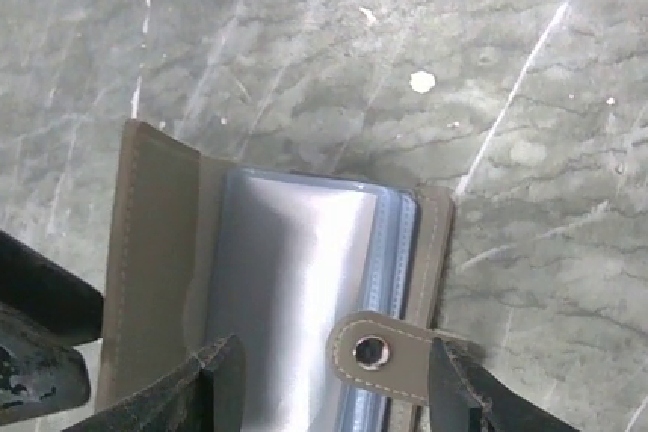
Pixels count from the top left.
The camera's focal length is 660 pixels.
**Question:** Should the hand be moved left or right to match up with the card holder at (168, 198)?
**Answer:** To reach the card holder at (168, 198), the hand has to go left.

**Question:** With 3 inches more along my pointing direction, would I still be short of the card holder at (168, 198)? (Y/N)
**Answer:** N

